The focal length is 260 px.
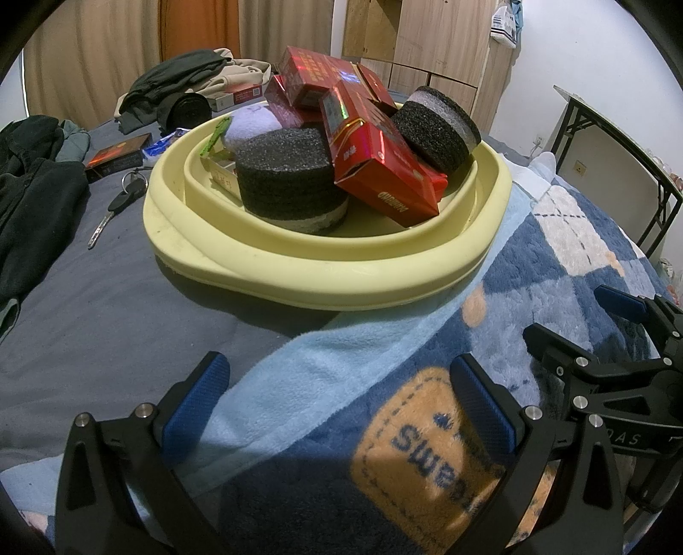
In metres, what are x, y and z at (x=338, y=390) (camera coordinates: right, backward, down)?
(0.000, -0.087, 0.039)

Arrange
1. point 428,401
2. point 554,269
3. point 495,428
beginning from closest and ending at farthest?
point 495,428 < point 428,401 < point 554,269

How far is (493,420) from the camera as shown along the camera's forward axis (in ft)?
0.213

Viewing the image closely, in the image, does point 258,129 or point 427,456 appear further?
point 258,129

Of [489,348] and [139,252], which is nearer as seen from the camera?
[489,348]

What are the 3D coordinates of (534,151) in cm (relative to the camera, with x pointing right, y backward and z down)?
(145.5, -135.9, -95.7)

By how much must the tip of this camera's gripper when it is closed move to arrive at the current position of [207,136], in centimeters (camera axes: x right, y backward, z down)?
(-11.0, -4.8, -15.7)

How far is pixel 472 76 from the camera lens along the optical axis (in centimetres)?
110.2

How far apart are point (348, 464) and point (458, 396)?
0.051 m

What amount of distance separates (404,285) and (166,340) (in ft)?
0.355

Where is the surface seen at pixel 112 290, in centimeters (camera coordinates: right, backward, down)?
(-13.7, -11.6, 0.6)

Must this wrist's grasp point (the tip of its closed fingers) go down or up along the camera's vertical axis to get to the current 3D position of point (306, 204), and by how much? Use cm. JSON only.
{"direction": "up", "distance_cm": 7.0}

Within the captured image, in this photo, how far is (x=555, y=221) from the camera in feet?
0.563

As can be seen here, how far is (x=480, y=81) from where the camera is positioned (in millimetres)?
1087

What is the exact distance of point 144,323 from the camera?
0.106 meters

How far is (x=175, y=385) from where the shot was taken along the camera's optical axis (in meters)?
0.076

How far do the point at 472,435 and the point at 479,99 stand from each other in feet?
6.155

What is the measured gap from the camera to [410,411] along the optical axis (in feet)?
0.289

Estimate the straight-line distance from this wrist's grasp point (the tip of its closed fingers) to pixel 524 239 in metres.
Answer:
0.152

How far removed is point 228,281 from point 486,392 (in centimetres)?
10.3

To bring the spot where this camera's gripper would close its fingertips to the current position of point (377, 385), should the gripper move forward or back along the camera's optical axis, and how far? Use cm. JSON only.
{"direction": "back", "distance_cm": 3.8}

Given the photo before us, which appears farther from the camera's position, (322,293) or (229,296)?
(229,296)

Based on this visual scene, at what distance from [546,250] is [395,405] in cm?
16.2

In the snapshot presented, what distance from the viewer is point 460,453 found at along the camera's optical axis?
7.6 centimetres

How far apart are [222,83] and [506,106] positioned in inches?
79.46

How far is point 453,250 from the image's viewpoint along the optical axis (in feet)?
0.316

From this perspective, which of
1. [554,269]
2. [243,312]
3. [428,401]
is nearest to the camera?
[428,401]
